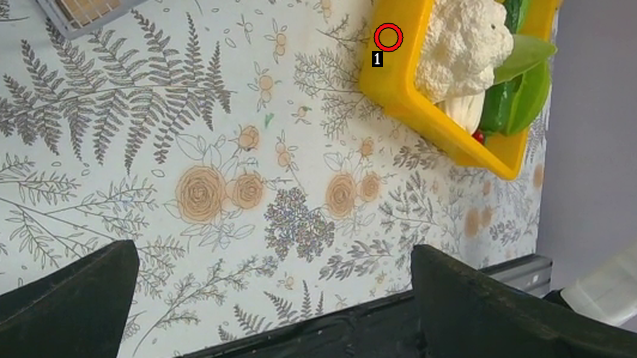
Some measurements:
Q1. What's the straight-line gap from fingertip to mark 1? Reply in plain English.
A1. Around 306 mm, I'd say.

